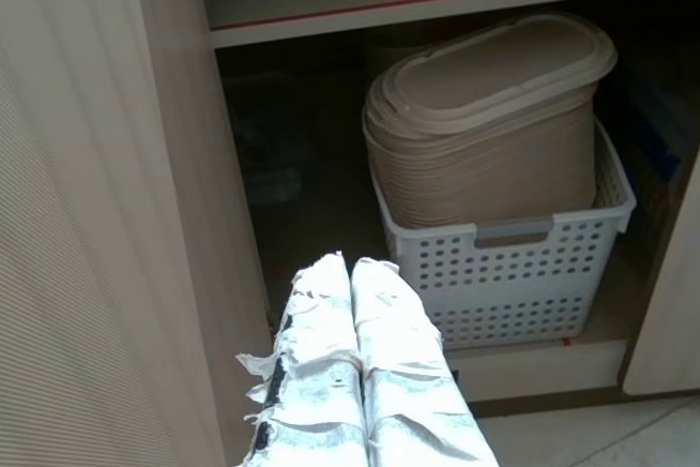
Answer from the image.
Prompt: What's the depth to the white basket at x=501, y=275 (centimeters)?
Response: Approximately 77.3 centimeters.

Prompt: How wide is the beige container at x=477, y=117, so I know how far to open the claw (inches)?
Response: Approximately 8.9 inches.

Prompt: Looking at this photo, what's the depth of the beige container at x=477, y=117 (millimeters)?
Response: Approximately 652 millimeters.

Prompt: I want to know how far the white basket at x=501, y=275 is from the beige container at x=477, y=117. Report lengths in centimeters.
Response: Approximately 19.4 centimeters.

